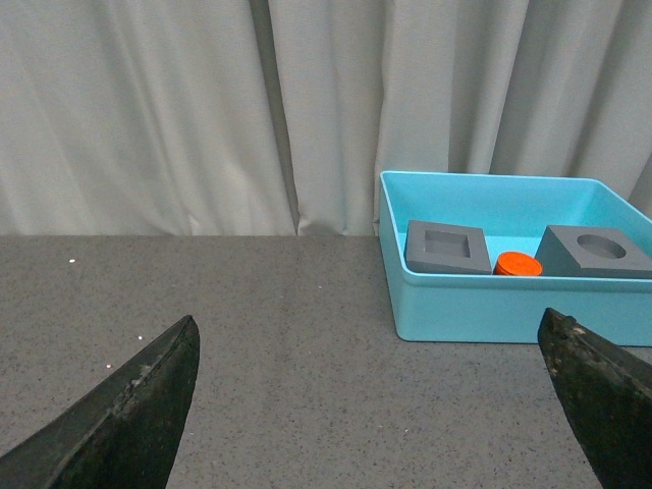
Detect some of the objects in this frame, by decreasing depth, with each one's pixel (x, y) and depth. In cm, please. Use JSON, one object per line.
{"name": "gray curtain", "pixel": [159, 116], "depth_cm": 52.1}
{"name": "gray block", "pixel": [430, 248], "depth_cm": 47.0}
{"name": "gray block", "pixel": [562, 251], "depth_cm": 46.3}
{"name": "orange cylinder", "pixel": [512, 262], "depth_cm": 45.8}
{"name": "light blue plastic bin", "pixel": [600, 304], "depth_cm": 40.7}

